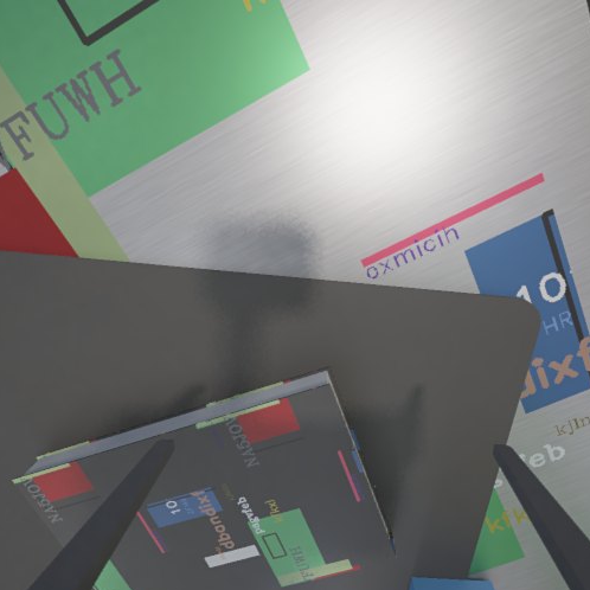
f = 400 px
which closer to fingertip, the surface at <492, 262> or the surface at <396, 62> Answer: the surface at <492, 262>
fingertips to the book at <224, 500>, full move in tool frame pls Answer: left: 2 inches, down: 3 inches and forward: 2 inches
